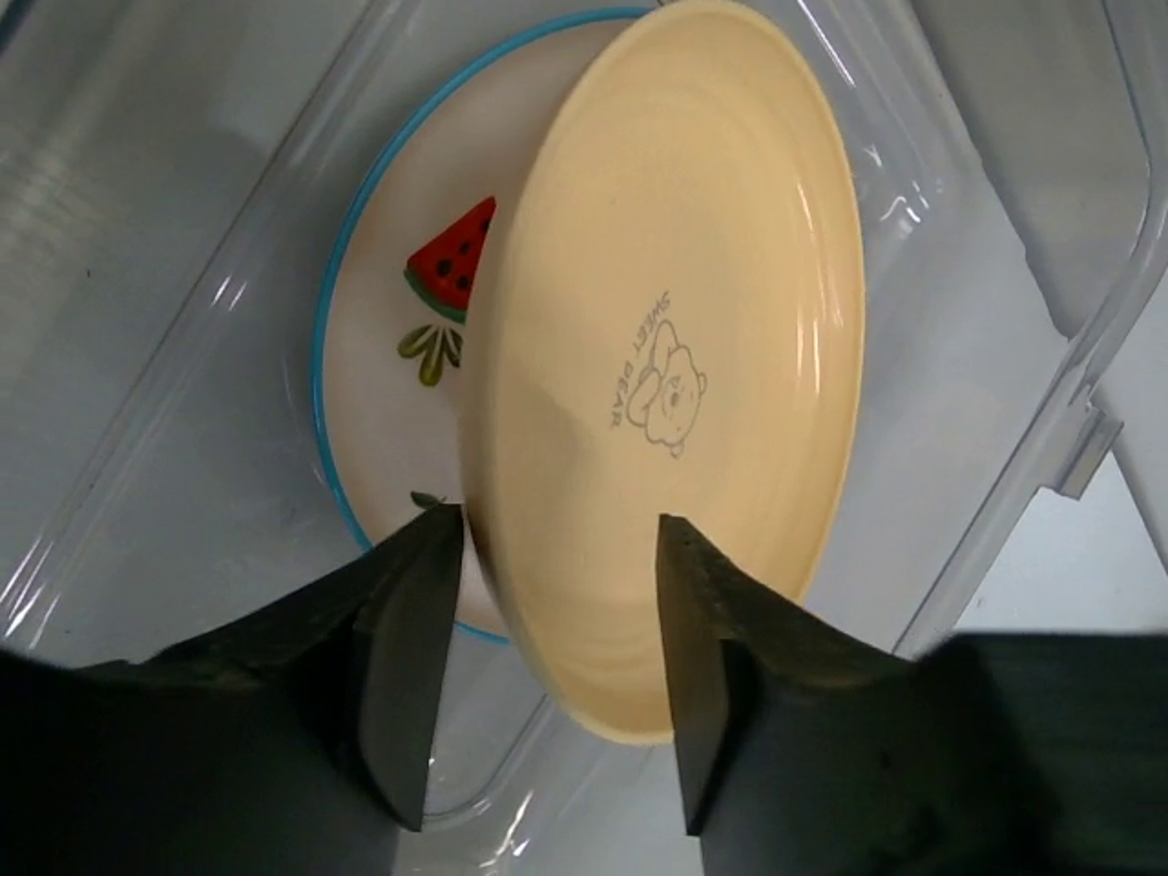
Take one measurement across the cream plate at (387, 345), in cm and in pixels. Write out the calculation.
Real size ≈ 14.5 cm
Opposite edges: (344, 513), (525, 33)
Apparent size = √((525 − 344)² + (513 − 33)²) = 513 px
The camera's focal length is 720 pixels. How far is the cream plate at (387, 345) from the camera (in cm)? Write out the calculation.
Distance = focal length × real size / apparent size = 720 × 14.5 / 513 = 20.4 cm
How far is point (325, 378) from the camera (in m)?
0.200
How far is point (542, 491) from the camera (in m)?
0.167
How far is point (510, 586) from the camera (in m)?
0.141
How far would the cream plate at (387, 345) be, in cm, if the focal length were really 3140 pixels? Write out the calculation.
Distance = focal length × real size / apparent size = 3140 × 14.5 / 513 = 88.8 cm
